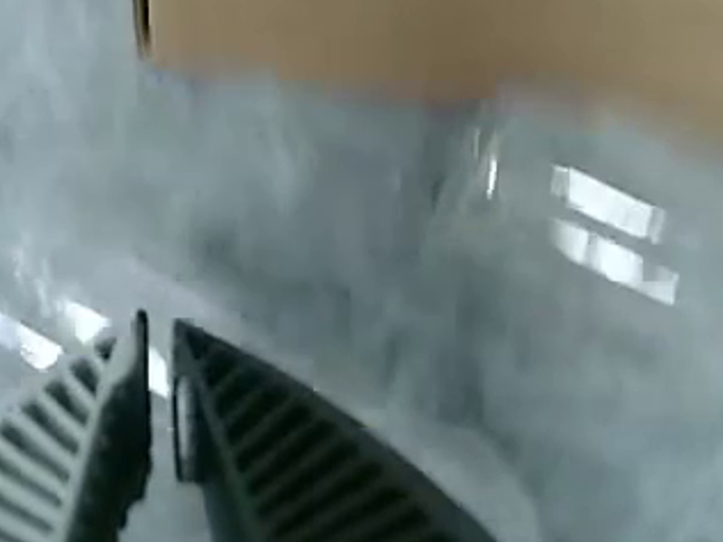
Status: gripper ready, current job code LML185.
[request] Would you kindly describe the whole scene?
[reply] A mottled grey, glossy surface fills most of the blurry view, with bright white reflections on the left and right. A plain brown, box-like object runs along the top edge. Two ribbed gripper fingers reach in from the lower left, with their tips close together.
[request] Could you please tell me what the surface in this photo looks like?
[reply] Shiny, mottled grey
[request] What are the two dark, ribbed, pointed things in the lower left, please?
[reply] They are the fingers of a gripper.
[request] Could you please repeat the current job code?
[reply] LML185
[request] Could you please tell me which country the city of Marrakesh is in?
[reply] Marrakesh is in Morocco.
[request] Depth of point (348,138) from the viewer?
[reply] 18.9 centimetres
